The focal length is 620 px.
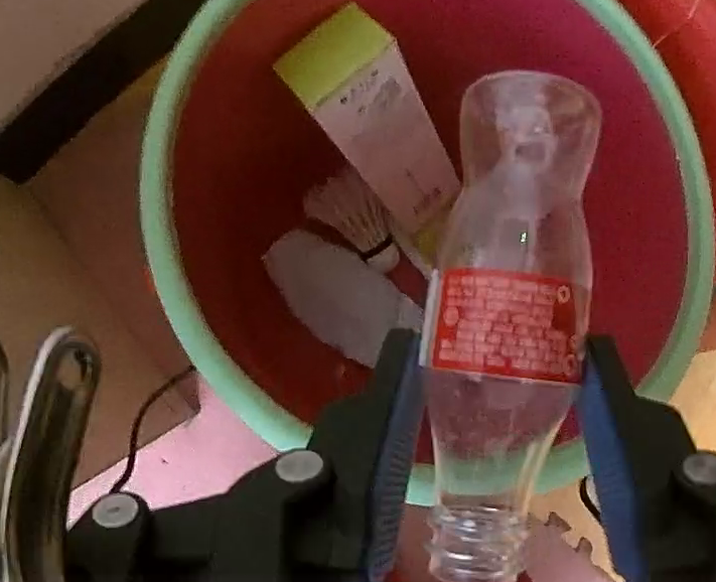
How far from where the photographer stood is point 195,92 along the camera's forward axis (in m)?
0.220

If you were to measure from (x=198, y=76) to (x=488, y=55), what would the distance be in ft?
0.535

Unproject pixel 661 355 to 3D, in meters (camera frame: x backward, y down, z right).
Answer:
(-0.220, 0.029, 0.116)

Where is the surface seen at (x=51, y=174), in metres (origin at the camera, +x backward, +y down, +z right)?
(-0.680, -0.123, -0.379)

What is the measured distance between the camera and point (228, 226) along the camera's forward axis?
326 millimetres

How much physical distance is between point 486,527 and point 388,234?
0.328 m

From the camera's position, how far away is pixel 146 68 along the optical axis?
2.256ft

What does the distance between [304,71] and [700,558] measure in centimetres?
25.0

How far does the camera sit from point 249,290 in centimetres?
36.9

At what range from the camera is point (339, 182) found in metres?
0.408

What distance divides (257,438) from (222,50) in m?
0.519

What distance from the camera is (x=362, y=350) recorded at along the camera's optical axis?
0.420m

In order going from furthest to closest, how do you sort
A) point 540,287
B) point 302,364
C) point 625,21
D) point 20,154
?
point 20,154 > point 302,364 > point 625,21 > point 540,287

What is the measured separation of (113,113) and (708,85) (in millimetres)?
650

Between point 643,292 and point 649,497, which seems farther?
point 643,292

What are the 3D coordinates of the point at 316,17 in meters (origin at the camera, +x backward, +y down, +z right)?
(-0.262, -0.122, -0.023)

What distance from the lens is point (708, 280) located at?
22.6cm

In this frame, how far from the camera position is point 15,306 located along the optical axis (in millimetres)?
442

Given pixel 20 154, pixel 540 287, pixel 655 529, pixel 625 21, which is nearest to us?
pixel 655 529

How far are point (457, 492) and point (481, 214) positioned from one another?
0.166 feet

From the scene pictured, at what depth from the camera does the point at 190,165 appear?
0.771 feet

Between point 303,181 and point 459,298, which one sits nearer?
point 459,298

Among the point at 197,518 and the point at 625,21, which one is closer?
the point at 197,518
